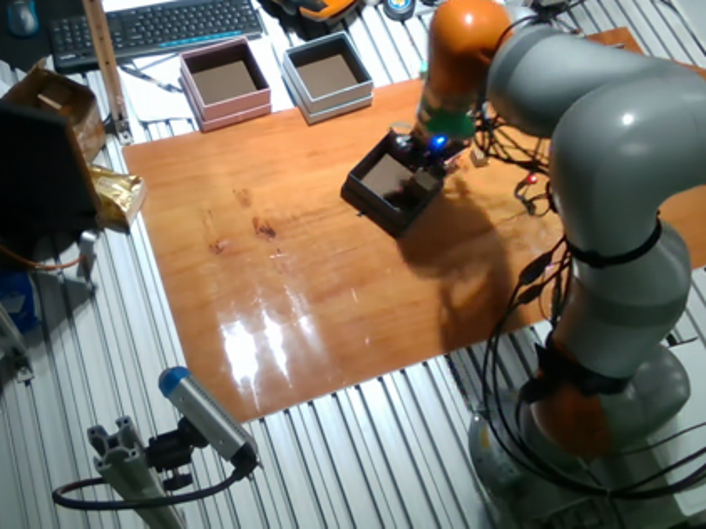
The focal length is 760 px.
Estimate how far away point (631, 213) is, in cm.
78.3
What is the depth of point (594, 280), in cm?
87.4
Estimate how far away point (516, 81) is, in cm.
93.4
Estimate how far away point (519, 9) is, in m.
1.124
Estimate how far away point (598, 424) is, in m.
0.935
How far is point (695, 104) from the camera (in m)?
0.754
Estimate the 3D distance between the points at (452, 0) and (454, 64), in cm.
8.9
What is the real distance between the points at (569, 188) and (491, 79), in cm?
24.9
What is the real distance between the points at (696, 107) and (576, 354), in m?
0.329
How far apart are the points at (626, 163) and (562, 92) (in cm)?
17.8
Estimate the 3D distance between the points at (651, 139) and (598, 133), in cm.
5.0
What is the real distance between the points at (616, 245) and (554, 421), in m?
0.267
